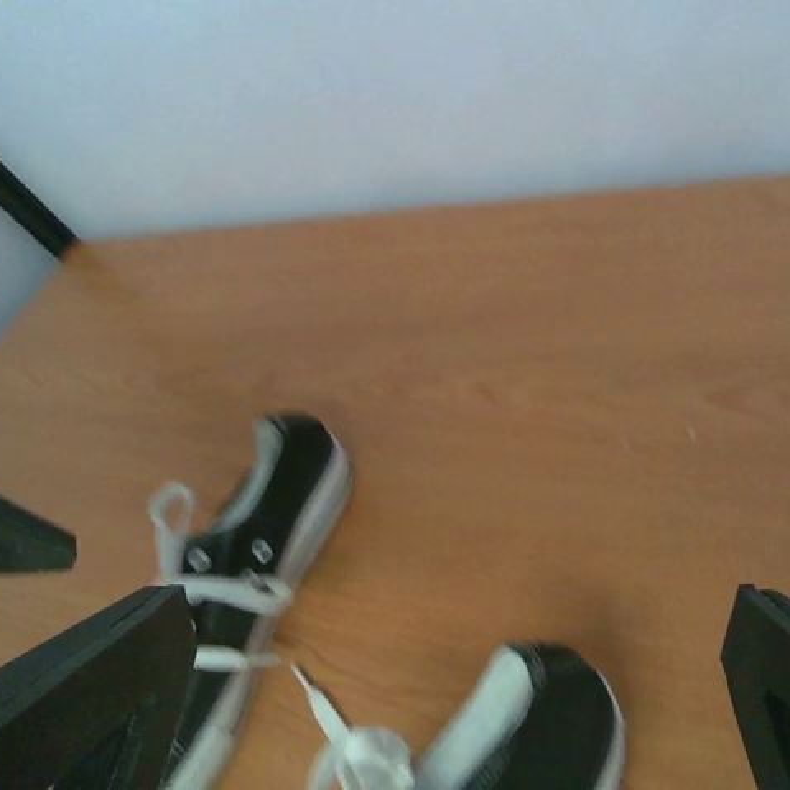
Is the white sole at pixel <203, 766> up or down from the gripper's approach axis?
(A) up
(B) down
B
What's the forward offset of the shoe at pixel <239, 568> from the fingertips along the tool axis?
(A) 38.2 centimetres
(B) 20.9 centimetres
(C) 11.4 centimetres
B
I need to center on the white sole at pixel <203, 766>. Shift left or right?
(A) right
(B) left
B
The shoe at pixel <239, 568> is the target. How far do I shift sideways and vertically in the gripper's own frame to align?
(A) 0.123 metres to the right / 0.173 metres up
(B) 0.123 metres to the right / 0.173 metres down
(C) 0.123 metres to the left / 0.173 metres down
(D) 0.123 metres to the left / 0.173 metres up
C
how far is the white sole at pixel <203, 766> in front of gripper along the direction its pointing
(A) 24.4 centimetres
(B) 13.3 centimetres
B
